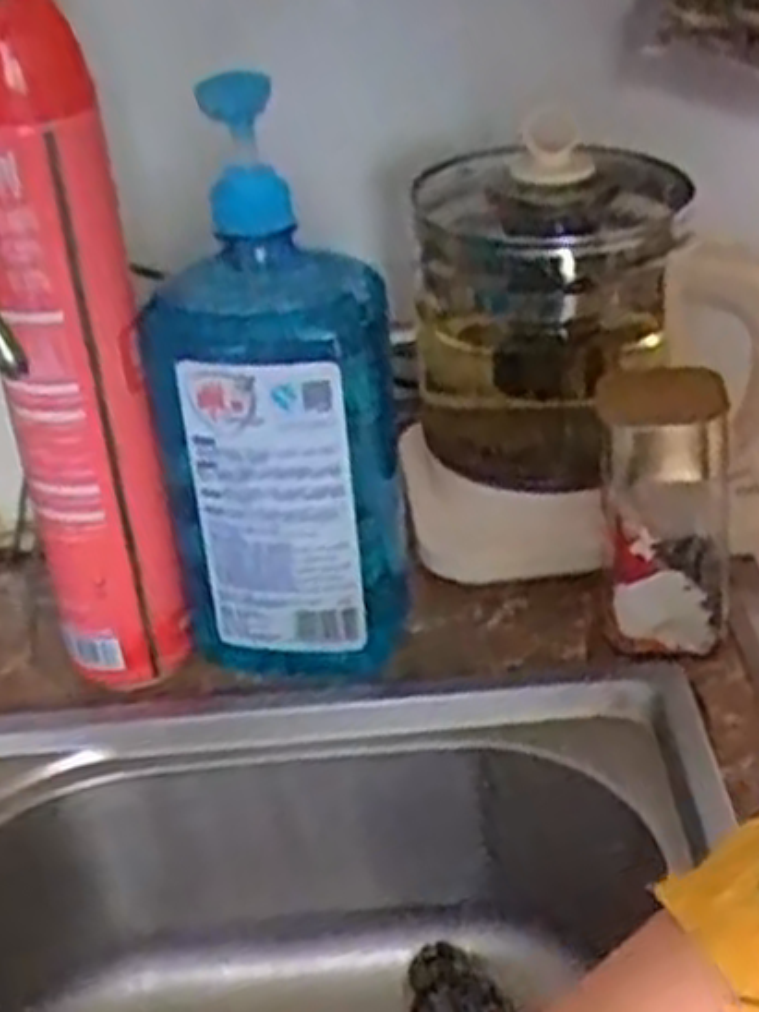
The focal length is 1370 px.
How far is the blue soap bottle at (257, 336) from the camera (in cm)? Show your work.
Edge pixels: (245, 70), (290, 673)
True span ≈ 28.3 cm
Apparent span = sqrt((290 - 245)^2 + (673 - 70)^2) = 605 px
Distance from the camera = focal length * true span / apparent span = 1370 * 28.3 / 605 = 64.1 cm
